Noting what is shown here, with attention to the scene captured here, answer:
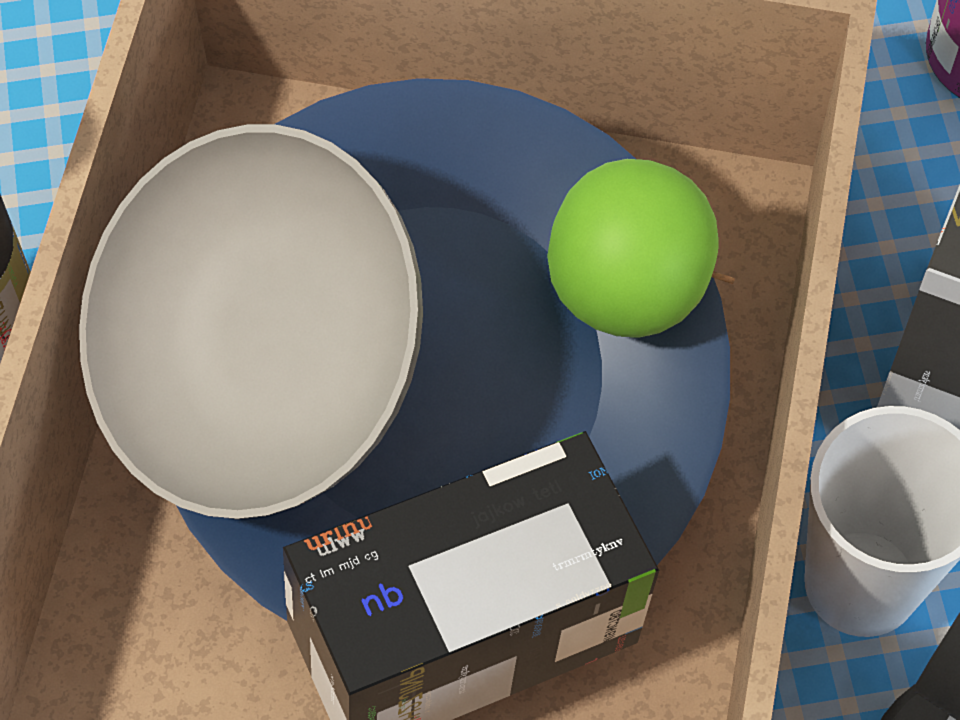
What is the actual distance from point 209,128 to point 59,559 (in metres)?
0.21

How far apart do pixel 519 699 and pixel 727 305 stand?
0.657 ft

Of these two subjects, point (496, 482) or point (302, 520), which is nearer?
point (496, 482)

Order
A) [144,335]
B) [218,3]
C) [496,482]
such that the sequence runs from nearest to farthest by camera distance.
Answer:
[496,482]
[144,335]
[218,3]

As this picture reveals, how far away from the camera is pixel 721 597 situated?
2.994 feet

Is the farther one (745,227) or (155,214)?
(745,227)

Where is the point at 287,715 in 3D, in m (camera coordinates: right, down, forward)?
(-0.077, 0.142, 0.891)

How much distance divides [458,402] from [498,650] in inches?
5.12

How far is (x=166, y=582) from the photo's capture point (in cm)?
91.7

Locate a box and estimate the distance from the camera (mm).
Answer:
[470,589], 795 mm

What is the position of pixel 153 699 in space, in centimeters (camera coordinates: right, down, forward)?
(-13.1, 13.6, 89.4)

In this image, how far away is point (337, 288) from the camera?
33.48 inches

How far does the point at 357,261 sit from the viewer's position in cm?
84.8

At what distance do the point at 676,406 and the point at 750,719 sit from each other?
0.16m

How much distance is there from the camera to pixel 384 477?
890 millimetres

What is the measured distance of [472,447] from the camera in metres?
0.89

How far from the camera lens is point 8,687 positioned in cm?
88.3

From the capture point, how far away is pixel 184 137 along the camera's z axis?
1.01 m
